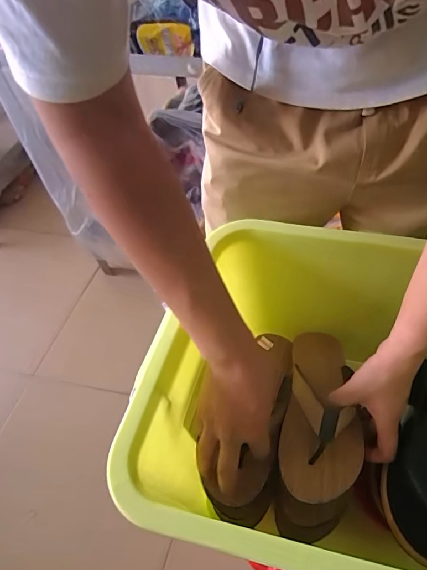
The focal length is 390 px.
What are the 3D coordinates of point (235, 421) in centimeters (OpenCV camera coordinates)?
(2.5, 14.5, 40.1)

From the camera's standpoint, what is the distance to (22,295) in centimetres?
195.3

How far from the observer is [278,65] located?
478 millimetres

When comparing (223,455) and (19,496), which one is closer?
(223,455)

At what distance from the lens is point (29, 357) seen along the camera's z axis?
1868 mm

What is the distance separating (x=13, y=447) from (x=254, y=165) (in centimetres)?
116.3

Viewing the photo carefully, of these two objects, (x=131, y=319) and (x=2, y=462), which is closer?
(x=2, y=462)

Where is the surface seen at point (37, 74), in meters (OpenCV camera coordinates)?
(-0.115, -0.139, 0.297)

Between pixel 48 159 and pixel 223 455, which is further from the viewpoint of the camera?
pixel 48 159

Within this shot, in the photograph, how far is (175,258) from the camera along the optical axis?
36.9 centimetres

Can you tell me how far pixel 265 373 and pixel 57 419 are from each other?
1136 millimetres

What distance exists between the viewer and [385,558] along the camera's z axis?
0.474m

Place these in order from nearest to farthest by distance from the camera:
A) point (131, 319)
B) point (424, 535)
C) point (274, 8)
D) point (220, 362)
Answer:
point (274, 8), point (220, 362), point (424, 535), point (131, 319)

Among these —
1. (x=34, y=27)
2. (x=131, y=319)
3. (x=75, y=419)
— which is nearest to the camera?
(x=34, y=27)

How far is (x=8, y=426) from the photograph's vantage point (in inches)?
49.21

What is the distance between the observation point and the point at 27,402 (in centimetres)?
130.2

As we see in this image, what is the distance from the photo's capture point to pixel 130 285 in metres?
1.581

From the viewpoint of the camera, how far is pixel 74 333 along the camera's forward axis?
145.5cm

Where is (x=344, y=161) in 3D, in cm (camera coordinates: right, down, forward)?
(16.9, -15.4, 49.9)

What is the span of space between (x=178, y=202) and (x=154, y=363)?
16.1 cm

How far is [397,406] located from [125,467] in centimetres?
29.6

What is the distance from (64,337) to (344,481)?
1.211 m

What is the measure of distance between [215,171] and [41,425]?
43.46 inches
